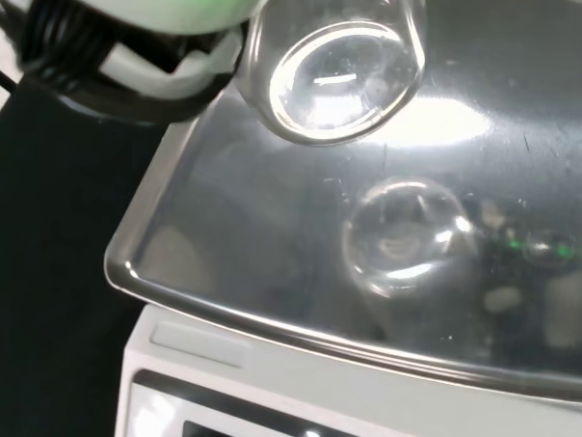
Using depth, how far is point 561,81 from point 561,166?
3.1 centimetres.
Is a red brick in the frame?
No.
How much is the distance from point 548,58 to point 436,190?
5.7 centimetres.
